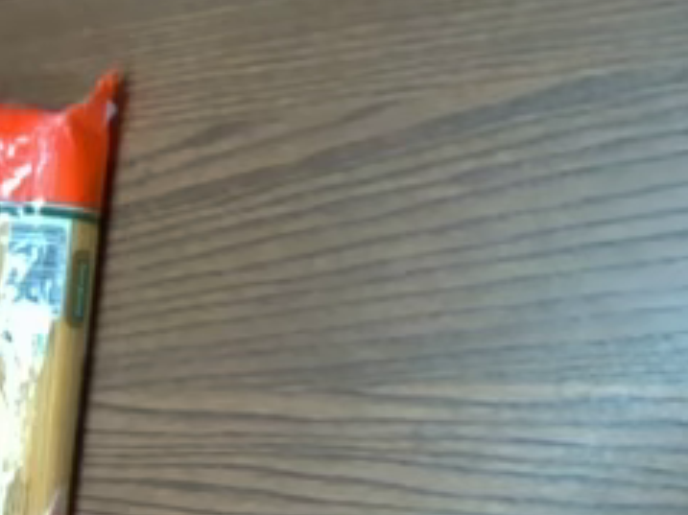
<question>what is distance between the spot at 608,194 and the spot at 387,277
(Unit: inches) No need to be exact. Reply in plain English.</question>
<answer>The distance separating the spot at 608,194 and the spot at 387,277 is roughly 4 inches.</answer>
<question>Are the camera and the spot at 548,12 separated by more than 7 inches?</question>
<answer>yes</answer>
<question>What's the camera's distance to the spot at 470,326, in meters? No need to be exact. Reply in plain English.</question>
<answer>Along the camera's viewing axis, the spot at 470,326 is 0.37 meters out.</answer>
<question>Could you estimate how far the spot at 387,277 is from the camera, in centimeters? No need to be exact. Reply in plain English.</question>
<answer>Relative to the camera, the spot at 387,277 sits at a depth of 38 centimeters.</answer>
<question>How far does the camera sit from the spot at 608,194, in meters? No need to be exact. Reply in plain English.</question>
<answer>The spot at 608,194 lies at roughly 0.35 meters from the camera.</answer>
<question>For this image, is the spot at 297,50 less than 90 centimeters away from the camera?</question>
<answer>yes</answer>
